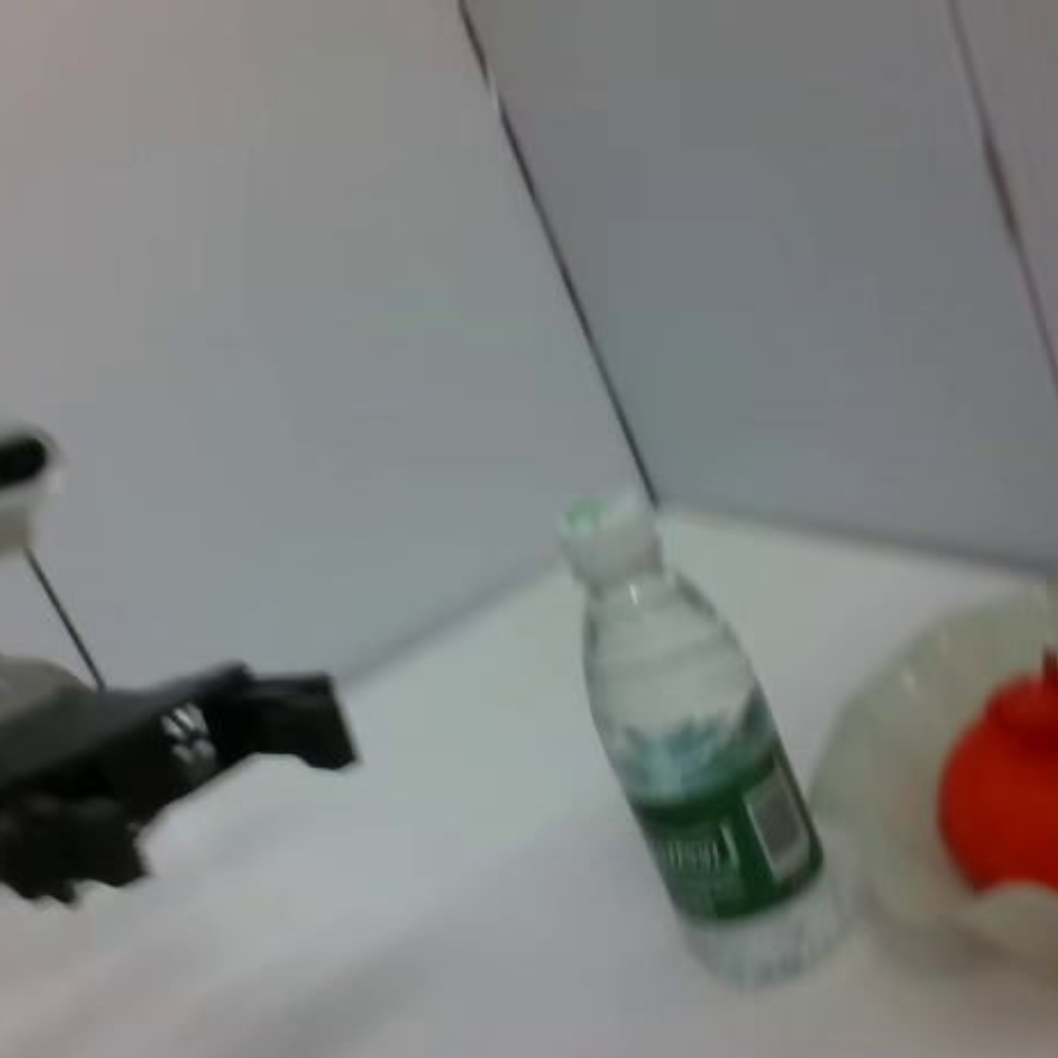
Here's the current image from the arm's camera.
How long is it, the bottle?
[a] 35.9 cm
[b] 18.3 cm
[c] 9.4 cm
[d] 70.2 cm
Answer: b
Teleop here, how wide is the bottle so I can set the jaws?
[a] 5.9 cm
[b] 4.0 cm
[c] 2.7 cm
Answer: a
